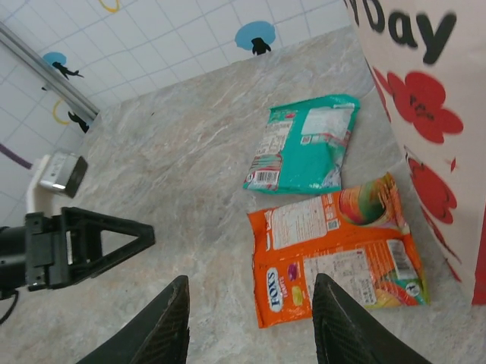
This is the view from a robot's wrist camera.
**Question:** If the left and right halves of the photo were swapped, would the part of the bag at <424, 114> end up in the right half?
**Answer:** No

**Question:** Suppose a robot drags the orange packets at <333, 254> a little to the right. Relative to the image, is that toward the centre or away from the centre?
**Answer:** Away from the centre

